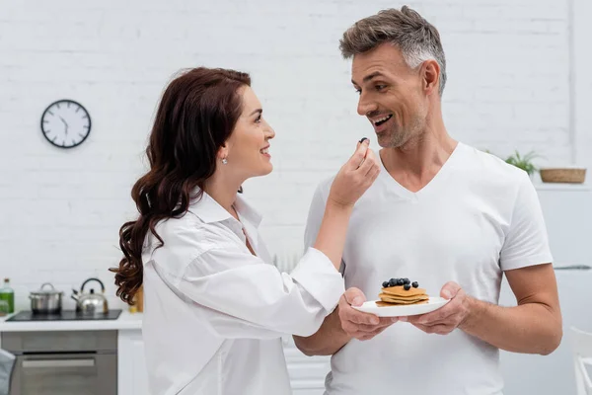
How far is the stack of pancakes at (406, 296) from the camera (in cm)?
161.8
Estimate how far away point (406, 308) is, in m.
1.566
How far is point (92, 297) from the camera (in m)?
4.543
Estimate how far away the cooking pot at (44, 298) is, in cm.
451.6
